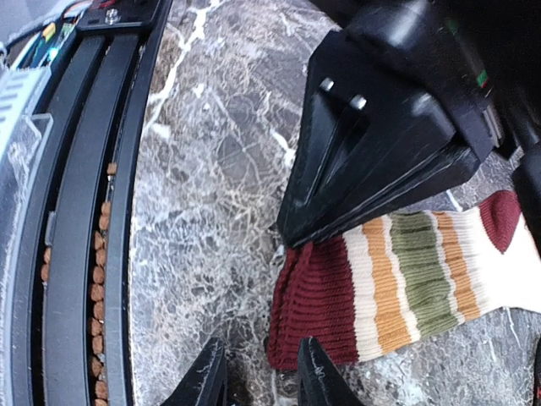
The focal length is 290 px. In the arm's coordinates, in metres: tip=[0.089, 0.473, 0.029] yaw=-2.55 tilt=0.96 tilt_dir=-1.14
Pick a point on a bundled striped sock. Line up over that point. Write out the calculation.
Bundled striped sock: pixel (402, 278)
Where the gripper would land: (252, 350)
Offset right in the image ≈ 0.076 m
Offset up in the image ≈ 0.031 m
Image right, in the arm's axes = (cos(yaw), sin(yaw)) = (cos(-2.55), sin(-2.55)) = (-0.830, -0.558)
Image up, in the arm's axes = (-sin(yaw), cos(yaw)) = (0.558, -0.830)
Move = offset right × image right + offset up × image up = 0.076 × (-0.830, -0.558) + 0.031 × (0.558, -0.830) = (-0.046, -0.068) m
Target = tip + move = (0.089, 0.473) + (-0.046, -0.068) = (0.043, 0.405) m
Distance to move = √((-0.046)² + (-0.068)²) = 0.082 m
Lined up already (within 0.02 m)? 0.082 ≥ 0.02, so no
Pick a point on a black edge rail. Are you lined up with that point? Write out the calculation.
Black edge rail: pixel (66, 300)
Where the gripper would land: (252, 350)
Offset right in the image ≈ -0.085 m
Offset up in the image ≈ 0.012 m
Image right, in the arm's axes = (cos(yaw), sin(yaw)) = (cos(-2.55), sin(-2.55)) = (-0.830, -0.558)
Image up, in the arm's axes = (-sin(yaw), cos(yaw)) = (0.558, -0.830)
Move = offset right × image right + offset up × image up = -0.085 × (-0.830, -0.558) + 0.012 × (0.558, -0.830) = (0.077, 0.037) m
Target = tip + move = (0.089, 0.473) + (0.077, 0.037) = (0.166, 0.510) m
Distance to move = √(0.077² + 0.037²) = 0.085 m
Lined up (within 0.02 m)? 0.085 ≥ 0.02, so no
